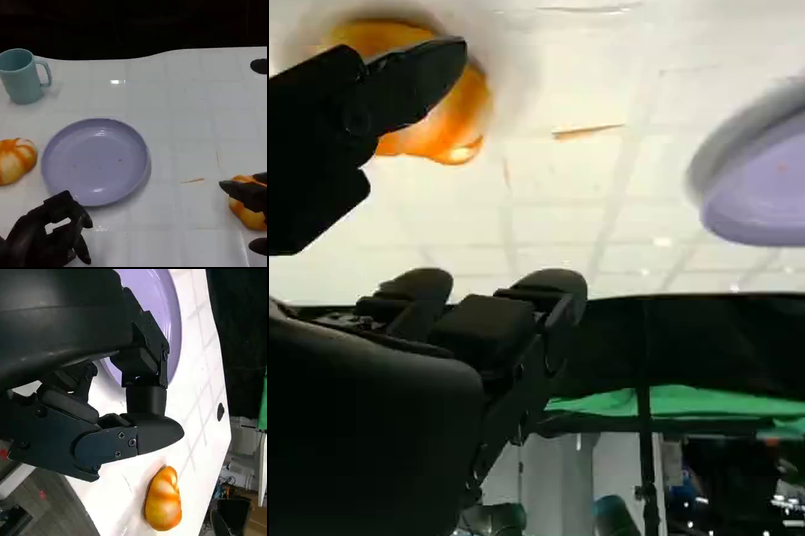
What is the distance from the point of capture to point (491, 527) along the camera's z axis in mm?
1124

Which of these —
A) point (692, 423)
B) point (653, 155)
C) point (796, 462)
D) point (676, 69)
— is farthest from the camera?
point (796, 462)

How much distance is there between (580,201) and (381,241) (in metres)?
0.194

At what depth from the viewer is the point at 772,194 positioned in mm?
360

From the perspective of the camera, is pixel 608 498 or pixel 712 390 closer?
pixel 712 390

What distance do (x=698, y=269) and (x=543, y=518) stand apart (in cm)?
148.3

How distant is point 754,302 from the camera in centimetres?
99.5

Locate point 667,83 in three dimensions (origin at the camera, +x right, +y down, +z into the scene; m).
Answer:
(0.067, -0.096, 0.255)

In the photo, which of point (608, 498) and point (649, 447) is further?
point (608, 498)

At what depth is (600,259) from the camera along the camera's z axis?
49.9 cm

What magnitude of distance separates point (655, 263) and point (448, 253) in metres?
0.215

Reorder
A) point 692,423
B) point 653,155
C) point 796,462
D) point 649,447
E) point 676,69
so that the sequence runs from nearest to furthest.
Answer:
point 676,69
point 653,155
point 649,447
point 692,423
point 796,462

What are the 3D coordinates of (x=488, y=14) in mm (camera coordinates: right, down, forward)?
(-21, -112, 209)

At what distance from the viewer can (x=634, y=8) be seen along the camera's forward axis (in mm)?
211

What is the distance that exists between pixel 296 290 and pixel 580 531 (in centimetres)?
145.7

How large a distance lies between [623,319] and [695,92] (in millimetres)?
748

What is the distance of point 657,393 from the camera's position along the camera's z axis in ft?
3.127

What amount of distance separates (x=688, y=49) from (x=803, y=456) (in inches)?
173.31

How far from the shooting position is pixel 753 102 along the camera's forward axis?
271 mm

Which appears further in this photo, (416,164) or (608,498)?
(608,498)

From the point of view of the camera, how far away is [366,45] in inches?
8.12

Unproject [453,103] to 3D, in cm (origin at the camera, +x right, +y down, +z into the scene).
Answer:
(-3.9, -7.6, 21.9)

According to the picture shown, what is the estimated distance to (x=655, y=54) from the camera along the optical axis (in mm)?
236
